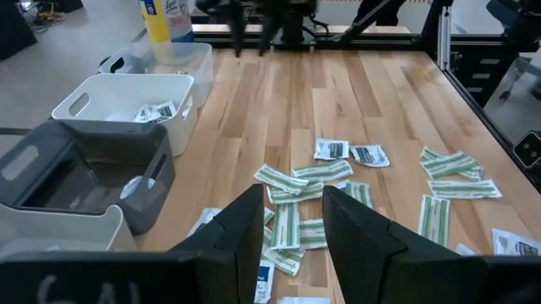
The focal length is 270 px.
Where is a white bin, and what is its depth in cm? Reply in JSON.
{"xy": [107, 100], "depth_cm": 51.8}
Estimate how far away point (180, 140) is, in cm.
44.5
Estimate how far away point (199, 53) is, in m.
0.616
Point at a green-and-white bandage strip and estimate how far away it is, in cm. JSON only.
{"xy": [468, 190], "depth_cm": 39.2}
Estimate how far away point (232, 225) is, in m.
0.071
